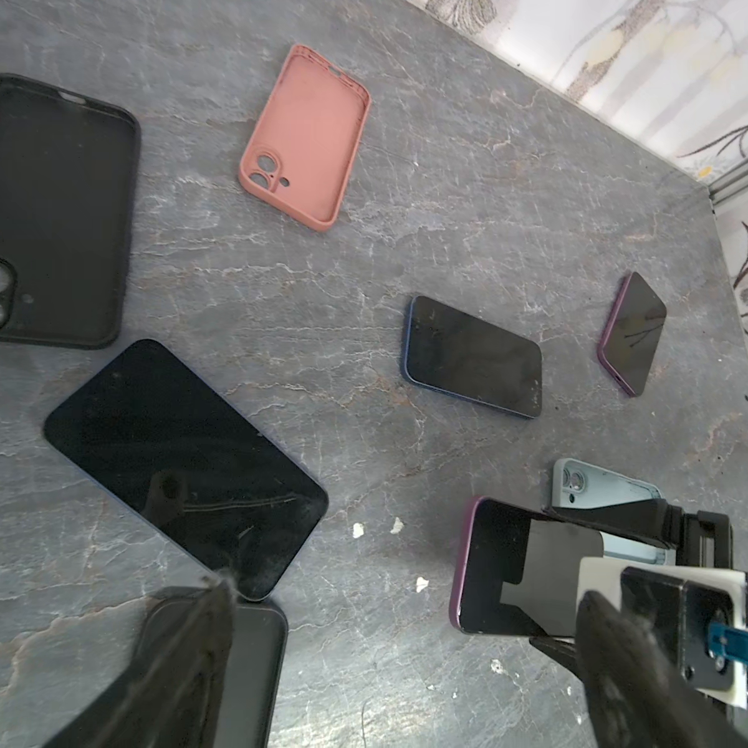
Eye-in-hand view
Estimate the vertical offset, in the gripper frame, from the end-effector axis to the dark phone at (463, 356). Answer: Down: 60 millimeters.
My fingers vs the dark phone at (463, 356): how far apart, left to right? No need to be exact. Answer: Right: 53 millimeters.
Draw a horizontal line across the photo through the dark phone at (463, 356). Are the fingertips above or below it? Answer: Below.
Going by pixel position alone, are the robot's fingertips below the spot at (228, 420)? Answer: Yes.
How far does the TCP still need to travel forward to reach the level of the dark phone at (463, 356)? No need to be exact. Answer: 255 millimeters.
